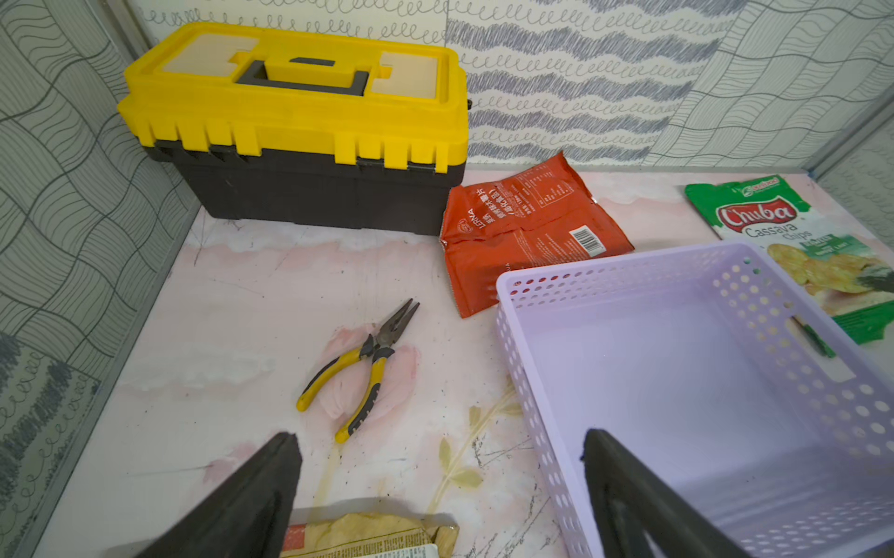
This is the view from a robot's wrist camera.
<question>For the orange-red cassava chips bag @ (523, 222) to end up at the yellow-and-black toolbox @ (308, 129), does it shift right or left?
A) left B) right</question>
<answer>A) left</answer>
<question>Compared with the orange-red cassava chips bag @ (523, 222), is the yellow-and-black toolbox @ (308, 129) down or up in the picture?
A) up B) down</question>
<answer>A) up</answer>
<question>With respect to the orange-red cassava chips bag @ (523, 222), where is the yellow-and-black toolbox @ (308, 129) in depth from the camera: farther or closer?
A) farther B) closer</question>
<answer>B) closer</answer>
